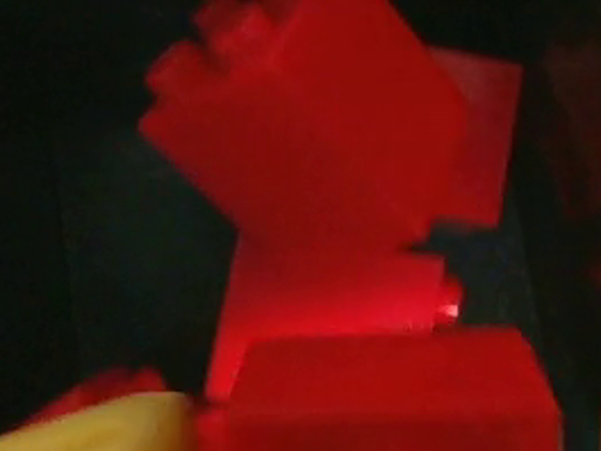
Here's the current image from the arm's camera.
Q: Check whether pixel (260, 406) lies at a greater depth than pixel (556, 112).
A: no
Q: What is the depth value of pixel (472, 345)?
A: 0.098 meters
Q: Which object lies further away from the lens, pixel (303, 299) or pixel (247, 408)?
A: pixel (303, 299)
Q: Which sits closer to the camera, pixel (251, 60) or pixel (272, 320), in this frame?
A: pixel (251, 60)
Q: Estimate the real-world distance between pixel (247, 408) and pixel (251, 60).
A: 0.058 meters
